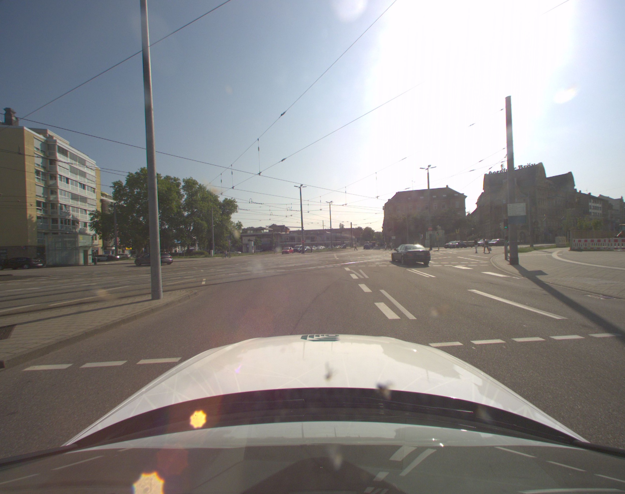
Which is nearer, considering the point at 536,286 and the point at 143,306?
the point at 143,306

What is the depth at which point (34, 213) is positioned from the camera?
4015 cm

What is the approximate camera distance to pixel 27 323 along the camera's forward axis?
4.71 meters

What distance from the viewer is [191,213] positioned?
2407 inches

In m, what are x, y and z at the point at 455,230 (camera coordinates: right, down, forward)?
(41.86, -4.43, 70.56)

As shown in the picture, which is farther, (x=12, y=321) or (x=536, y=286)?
(x=536, y=286)

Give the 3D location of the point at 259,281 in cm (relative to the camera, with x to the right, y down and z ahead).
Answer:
(-259, 157, 1051)

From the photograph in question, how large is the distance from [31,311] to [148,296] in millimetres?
2619

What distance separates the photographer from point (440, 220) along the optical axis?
70.0 meters

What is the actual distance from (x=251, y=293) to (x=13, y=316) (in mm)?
5629

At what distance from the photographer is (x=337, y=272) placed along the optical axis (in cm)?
1276

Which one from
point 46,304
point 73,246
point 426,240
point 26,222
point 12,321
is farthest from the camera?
point 426,240

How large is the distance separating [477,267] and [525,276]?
138 inches

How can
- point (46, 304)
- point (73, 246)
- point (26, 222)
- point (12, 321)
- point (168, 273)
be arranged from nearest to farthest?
point (12, 321) < point (46, 304) < point (168, 273) < point (73, 246) < point (26, 222)

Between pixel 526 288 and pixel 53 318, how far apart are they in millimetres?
12951

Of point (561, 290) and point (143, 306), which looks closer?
point (143, 306)

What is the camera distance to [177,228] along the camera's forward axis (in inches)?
2178

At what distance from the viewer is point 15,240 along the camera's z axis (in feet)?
126

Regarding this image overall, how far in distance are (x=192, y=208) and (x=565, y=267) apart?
60077mm

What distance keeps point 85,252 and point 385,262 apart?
1627 inches

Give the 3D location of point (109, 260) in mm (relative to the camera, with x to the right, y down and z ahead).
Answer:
(-37027, 2619, 41695)

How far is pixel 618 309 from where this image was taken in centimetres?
522

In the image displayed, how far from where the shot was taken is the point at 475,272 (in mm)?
12030
